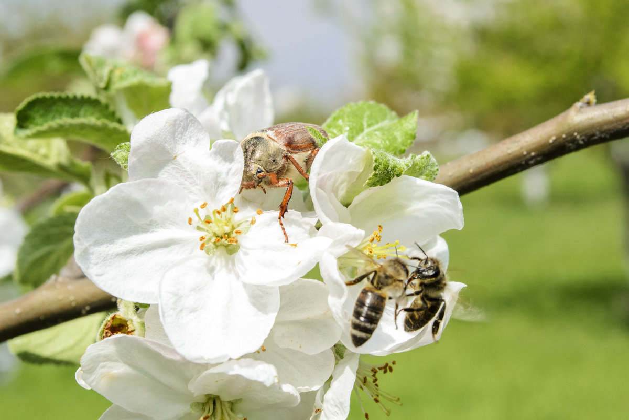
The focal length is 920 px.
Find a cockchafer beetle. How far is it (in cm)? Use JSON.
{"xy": [279, 159], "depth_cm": 14.6}
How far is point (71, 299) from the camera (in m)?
0.165
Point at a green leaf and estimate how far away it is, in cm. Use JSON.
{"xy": [70, 119], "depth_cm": 16.8}
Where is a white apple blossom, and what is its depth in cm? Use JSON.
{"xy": [193, 241], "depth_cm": 14.7}
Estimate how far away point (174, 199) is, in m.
0.145
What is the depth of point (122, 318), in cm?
14.2
